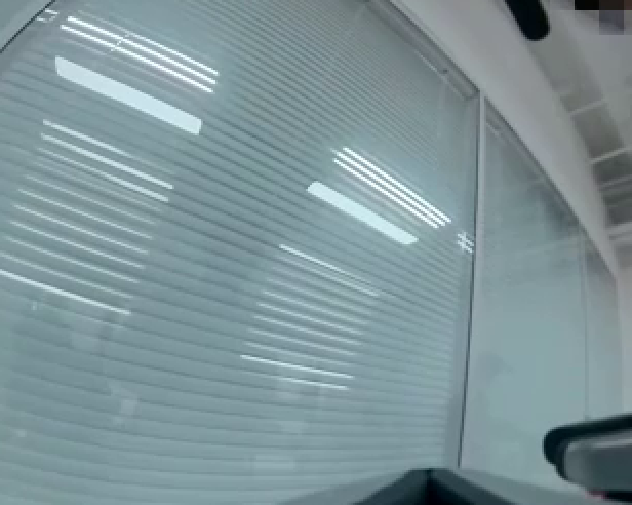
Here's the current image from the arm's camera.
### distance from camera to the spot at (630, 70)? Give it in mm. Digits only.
1688

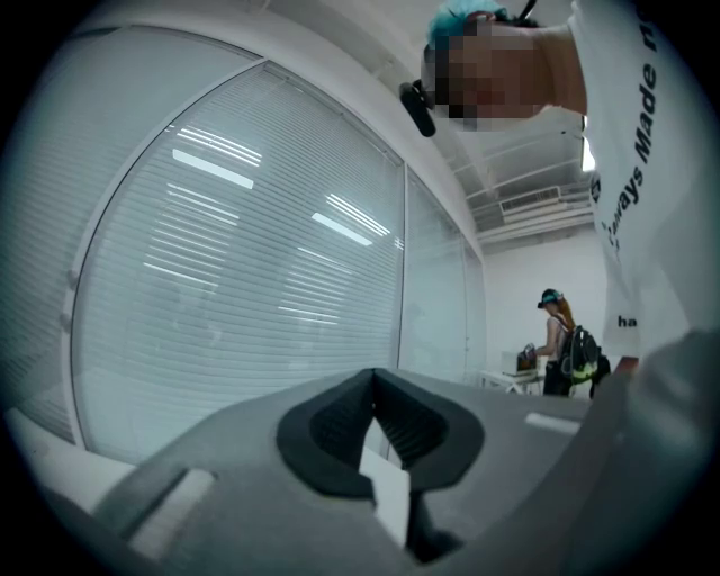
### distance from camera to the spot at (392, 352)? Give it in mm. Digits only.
915

